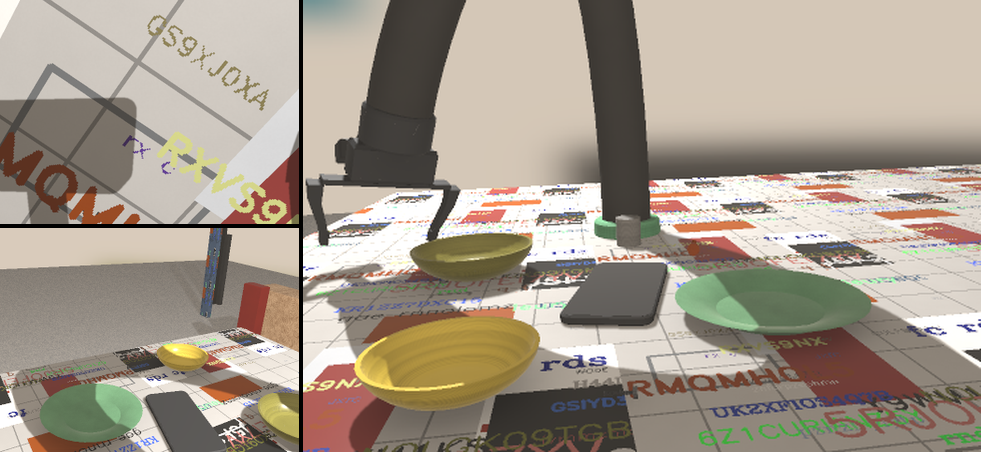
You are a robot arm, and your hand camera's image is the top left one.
**Question:** I'd like to know which is nearer the camera: the point at (231, 12) or the point at (256, 175).
**Answer:** The point at (231, 12).

**Question:** From the viewpoint of this shot, is the point at (266, 18) under 5 cm away? Yes or no?
**Answer:** No.

**Question:** I want to know how far the point at (231, 12) is from the point at (251, 55). Measure in centimeters.
**Answer:** 1.6 cm.

**Question:** depth of the point at (229, 172)
Measure in centimeters.
**Answer:** 12.7 cm.

**Question:** How far away does the point at (68, 108) sit from the point where this was shot? Measure in centimeters.
**Answer:** 12.1 cm.

**Question:** Would you say the point at (251, 55) sits under 20 cm away from the camera? Yes or no?
**Answer:** Yes.

